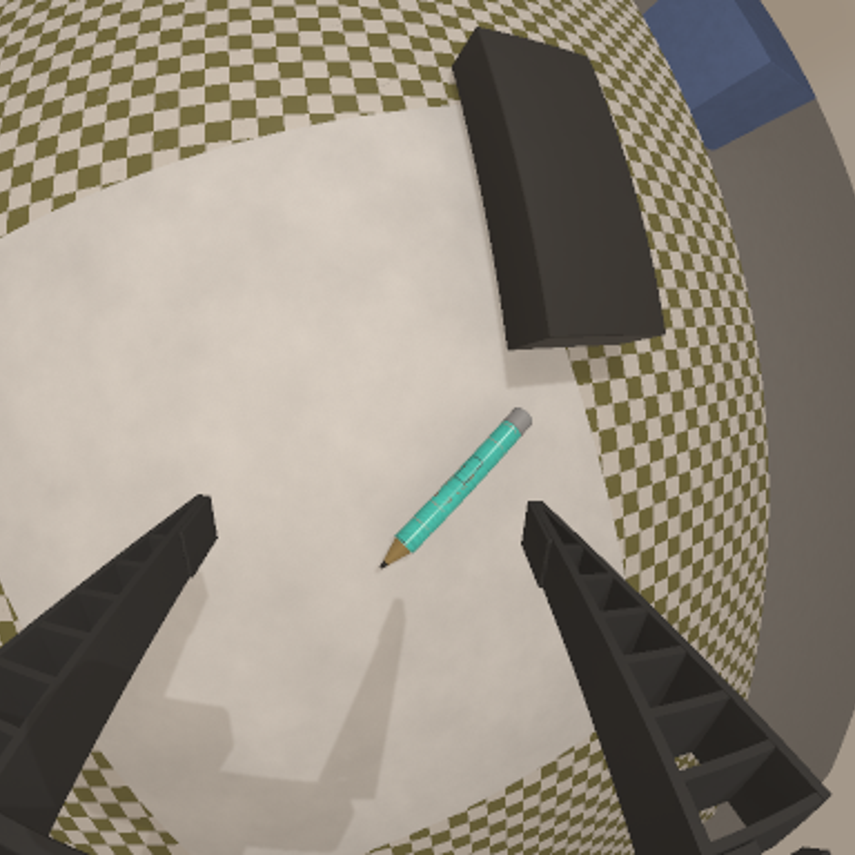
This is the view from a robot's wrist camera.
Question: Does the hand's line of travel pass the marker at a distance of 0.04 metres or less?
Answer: Nope

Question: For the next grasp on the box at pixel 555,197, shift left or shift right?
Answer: Right

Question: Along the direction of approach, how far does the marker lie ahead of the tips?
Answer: 0.103 metres

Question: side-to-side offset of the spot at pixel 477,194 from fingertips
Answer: Right 0.062 metres

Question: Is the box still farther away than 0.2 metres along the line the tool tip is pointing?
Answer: Nope

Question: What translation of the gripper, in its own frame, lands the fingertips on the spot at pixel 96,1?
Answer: Left 0.223 metres, up 0.327 metres, forward 0.161 metres

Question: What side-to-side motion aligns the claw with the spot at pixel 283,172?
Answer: Left 0.059 metres

